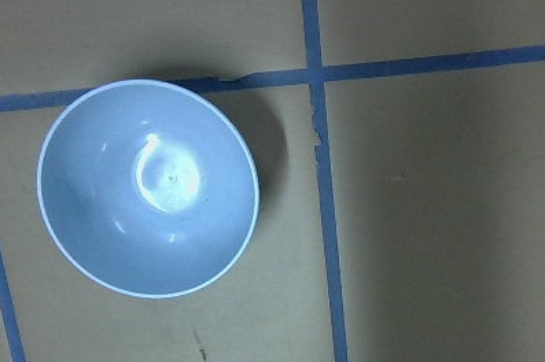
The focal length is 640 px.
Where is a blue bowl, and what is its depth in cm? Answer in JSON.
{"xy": [148, 177], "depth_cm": 43.8}
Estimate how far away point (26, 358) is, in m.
0.478
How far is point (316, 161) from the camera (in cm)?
43.9
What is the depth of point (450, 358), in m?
0.477
